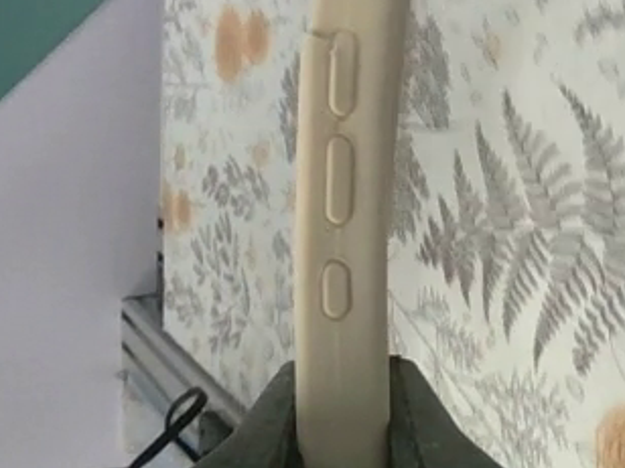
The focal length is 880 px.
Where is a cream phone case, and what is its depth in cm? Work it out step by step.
Pixel: (354, 45)
Endpoints: (297, 157), (390, 163)
Apparent size = √((390 − 297)² + (163 − 157)²) = 93 px
Real size ≈ 1.2 cm
Depth = focal length × real size / apparent size = 880 × 1.2 / 93 = 11.4 cm
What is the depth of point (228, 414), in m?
0.580
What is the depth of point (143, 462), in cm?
65.0
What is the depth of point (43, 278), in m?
0.746
